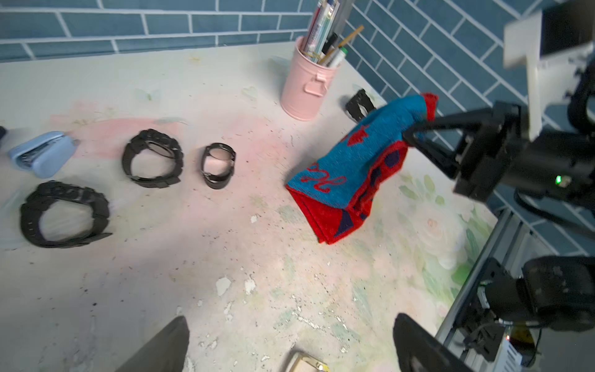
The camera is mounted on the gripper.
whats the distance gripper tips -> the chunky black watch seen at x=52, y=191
32.2 cm
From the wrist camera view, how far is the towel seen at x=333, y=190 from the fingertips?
25.2 cm
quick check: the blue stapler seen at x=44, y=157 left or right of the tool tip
left
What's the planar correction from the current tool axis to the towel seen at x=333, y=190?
right 6.8 cm / down 5.0 cm
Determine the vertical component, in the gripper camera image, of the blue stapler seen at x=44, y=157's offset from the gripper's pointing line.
up 1.7 cm
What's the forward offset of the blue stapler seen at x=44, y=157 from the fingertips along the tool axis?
18.8 cm
